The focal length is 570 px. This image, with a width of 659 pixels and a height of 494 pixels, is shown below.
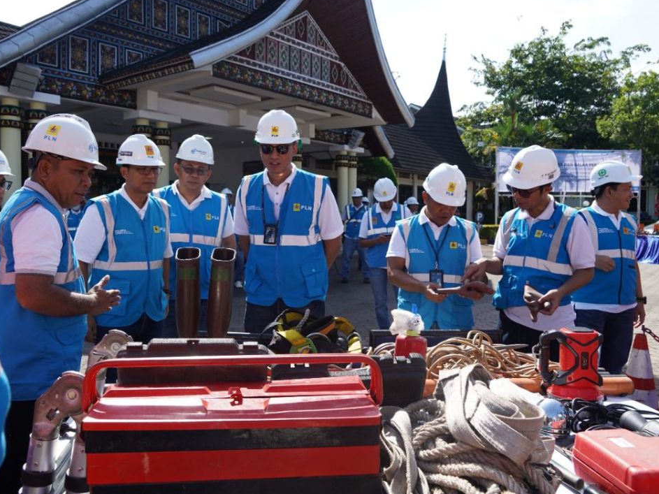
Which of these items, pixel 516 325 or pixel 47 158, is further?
pixel 516 325

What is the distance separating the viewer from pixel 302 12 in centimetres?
1193

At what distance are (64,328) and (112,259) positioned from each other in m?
1.33

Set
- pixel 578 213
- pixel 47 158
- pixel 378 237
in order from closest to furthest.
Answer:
pixel 47 158 → pixel 578 213 → pixel 378 237

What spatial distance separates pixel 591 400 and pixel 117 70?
31.8 feet

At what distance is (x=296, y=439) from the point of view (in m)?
1.23

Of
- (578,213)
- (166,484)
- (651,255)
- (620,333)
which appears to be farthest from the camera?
(651,255)

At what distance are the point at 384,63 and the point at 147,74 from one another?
5.51 metres

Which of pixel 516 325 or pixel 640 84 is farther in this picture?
pixel 640 84

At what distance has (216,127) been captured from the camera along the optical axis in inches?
515

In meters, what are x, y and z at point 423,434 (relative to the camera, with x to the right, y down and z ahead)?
(0.26, 0.51, 1.58)

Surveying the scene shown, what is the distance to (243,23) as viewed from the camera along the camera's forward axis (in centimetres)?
1081

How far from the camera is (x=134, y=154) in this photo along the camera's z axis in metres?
3.68

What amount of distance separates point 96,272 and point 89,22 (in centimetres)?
775

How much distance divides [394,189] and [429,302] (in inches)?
218

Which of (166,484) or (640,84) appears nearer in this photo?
(166,484)

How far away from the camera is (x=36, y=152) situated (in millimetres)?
2238

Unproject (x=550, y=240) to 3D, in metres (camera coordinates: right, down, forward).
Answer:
(1.37, -0.04, 3.60)

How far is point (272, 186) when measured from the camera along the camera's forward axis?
3878 mm

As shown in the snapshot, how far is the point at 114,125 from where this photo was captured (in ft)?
41.7

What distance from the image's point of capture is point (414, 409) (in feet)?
5.80

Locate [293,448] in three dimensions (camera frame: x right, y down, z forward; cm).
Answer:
(-8, 43, 123)

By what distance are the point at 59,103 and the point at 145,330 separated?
23.7 ft
